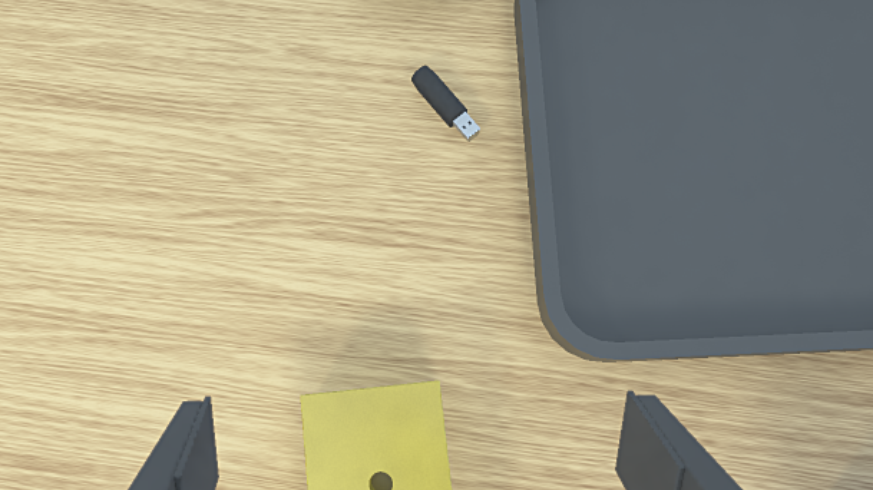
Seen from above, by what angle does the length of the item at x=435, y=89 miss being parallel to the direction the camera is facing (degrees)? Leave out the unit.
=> 41
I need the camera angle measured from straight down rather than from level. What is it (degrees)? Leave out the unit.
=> 13
